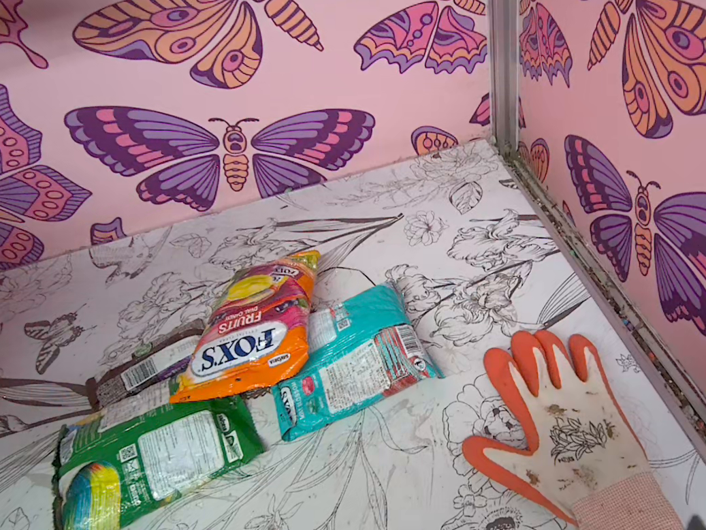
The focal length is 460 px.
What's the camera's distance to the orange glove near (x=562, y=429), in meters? It's about 0.340 m away.
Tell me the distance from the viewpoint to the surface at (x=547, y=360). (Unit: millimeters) Looks like 384 mm.
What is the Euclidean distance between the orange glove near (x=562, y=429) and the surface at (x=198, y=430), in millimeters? I get 319 mm.
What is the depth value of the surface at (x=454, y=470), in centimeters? Roughly 36.5 cm from the viewpoint.
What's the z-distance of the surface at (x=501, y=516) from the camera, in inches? Estimated at 12.9 in.
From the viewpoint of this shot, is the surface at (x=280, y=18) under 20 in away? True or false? False
